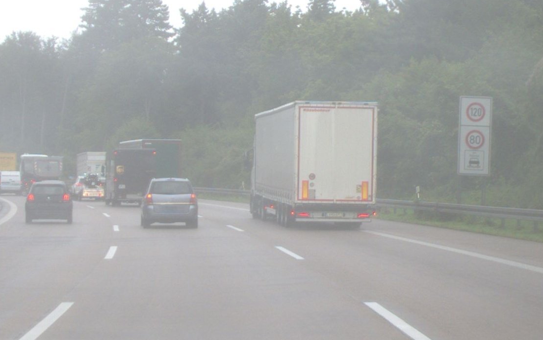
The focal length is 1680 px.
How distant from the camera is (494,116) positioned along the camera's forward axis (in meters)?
62.2

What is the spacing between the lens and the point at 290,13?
50.7 meters

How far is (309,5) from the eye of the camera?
167 ft

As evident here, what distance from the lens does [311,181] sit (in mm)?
50834

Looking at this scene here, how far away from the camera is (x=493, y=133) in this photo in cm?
6222

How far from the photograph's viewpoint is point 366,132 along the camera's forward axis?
5094cm

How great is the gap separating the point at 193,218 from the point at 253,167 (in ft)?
7.78

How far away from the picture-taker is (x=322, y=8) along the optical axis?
5084 centimetres

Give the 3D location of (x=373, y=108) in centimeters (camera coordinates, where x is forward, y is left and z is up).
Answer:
(5103, -308, 184)

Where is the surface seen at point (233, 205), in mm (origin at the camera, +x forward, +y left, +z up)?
(50996, 1147, -1063)

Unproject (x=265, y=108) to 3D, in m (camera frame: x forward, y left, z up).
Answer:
(51.03, 0.19, 1.86)

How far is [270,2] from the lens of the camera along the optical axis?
5071 centimetres

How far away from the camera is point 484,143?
62.2 m

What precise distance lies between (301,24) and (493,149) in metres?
14.0

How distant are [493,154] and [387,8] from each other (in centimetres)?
663
